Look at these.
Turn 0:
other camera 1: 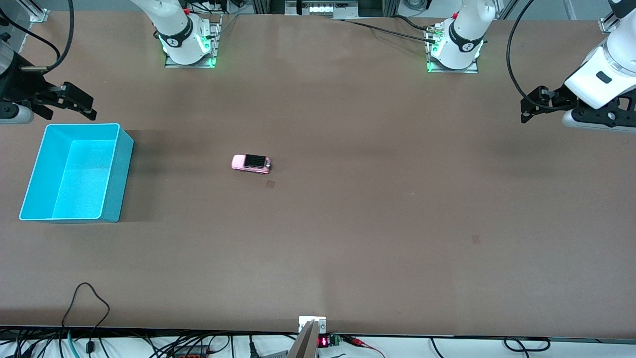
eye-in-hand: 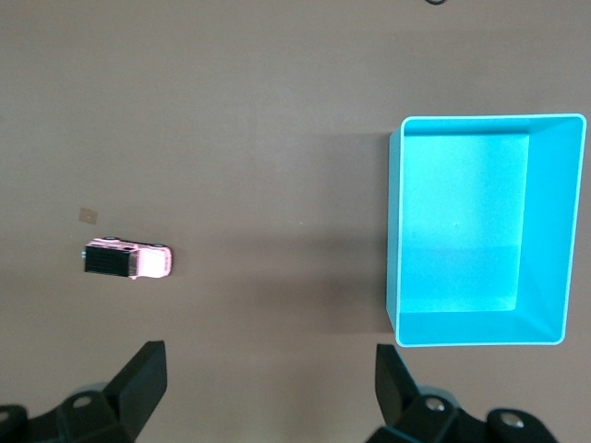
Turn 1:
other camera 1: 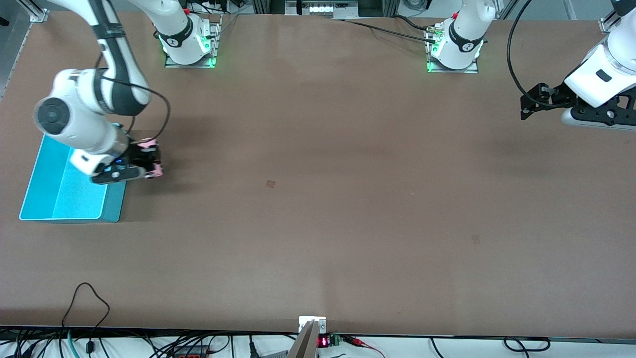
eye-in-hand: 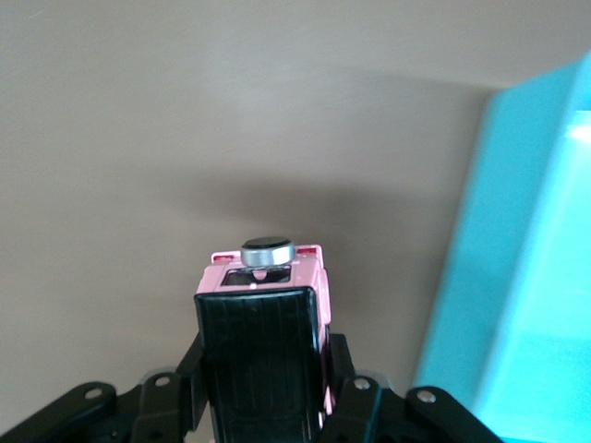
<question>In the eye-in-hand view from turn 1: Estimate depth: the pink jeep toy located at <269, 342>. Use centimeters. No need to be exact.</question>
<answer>13 cm</answer>
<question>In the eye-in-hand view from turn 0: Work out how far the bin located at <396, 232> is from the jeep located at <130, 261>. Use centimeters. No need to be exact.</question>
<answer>39 cm</answer>
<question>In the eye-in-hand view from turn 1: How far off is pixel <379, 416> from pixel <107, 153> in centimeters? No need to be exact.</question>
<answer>26 cm</answer>
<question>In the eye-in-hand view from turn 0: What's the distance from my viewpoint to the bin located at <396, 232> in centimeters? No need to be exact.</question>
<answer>50 cm</answer>
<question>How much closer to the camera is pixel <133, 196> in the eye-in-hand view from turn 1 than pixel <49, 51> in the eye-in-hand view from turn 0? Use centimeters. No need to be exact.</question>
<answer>27 cm</answer>
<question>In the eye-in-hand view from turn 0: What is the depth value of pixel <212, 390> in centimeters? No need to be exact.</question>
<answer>63 cm</answer>
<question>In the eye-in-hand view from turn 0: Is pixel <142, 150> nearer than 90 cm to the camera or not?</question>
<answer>yes</answer>
